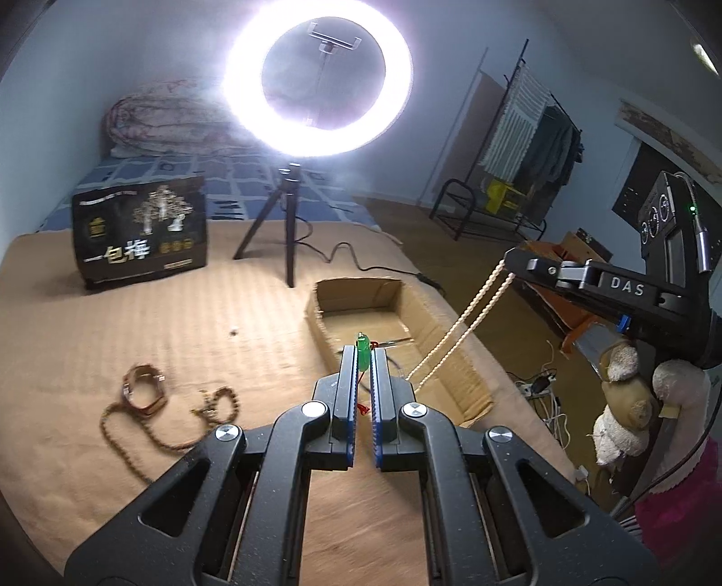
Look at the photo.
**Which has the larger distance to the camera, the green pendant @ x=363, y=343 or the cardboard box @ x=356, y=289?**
the cardboard box

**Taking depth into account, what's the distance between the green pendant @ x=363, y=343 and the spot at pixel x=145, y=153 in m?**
about 1.175 meters

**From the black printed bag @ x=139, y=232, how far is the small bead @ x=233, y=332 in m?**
about 0.218 meters

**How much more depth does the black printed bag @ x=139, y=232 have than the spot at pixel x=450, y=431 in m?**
about 0.247 meters

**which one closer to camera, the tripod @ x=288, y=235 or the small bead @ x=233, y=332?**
the small bead

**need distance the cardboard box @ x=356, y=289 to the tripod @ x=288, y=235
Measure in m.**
about 0.145 meters

